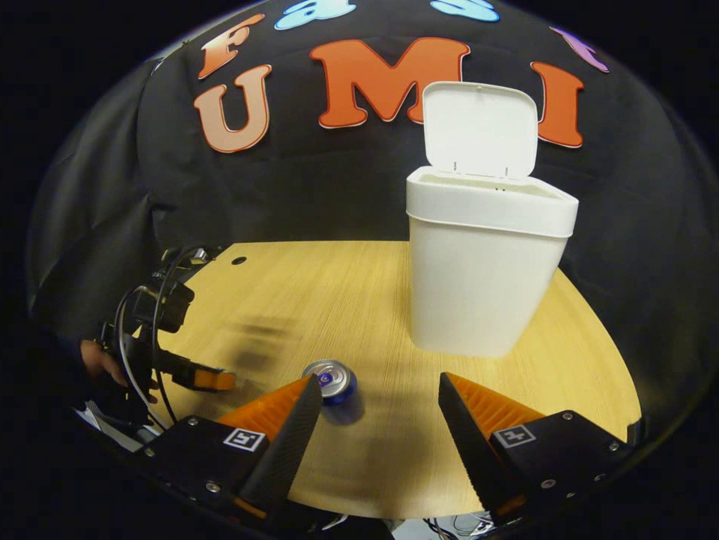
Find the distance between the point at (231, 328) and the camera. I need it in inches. ~16.0 inches
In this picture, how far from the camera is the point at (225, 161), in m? ~0.566 metres
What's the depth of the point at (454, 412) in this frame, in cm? ~10.1 centimetres
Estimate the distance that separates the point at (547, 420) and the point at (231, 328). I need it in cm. ~47.7 centimetres
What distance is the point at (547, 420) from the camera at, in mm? ~57 millimetres
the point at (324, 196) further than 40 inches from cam nope
